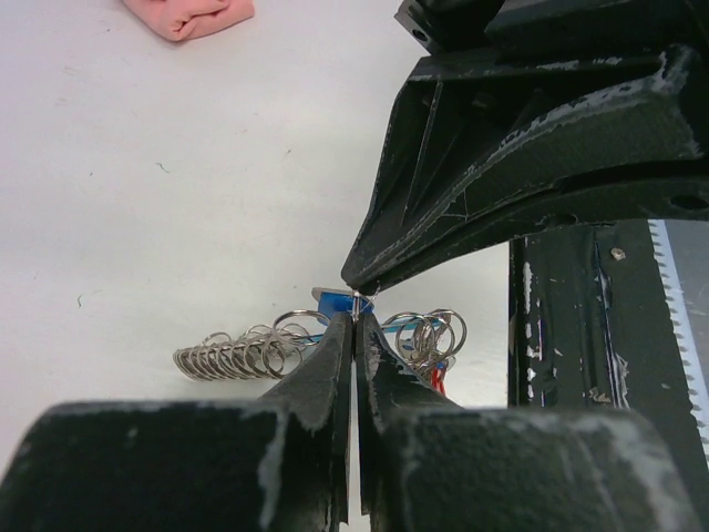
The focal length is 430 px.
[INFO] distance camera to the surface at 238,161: 15.3 inches
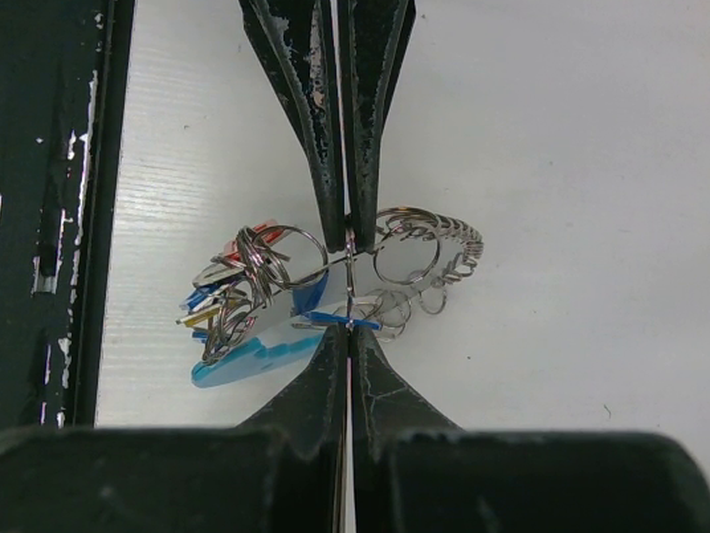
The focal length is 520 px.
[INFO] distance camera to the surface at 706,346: 14.1 inches
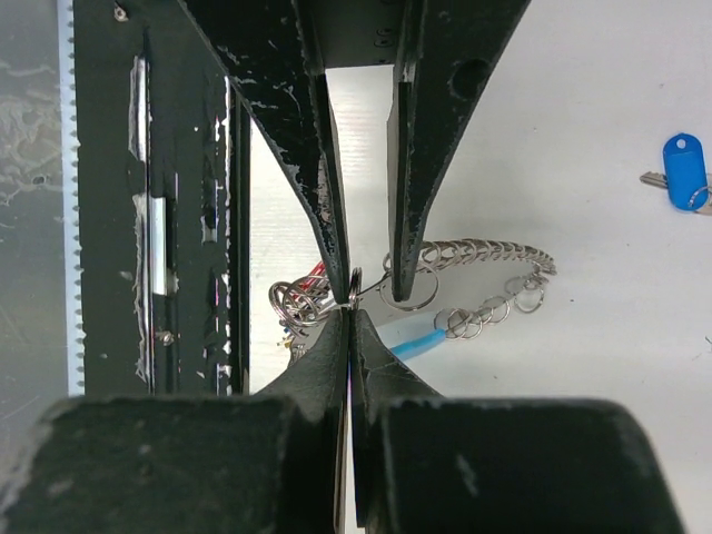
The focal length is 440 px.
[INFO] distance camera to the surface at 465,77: 3.4 inches
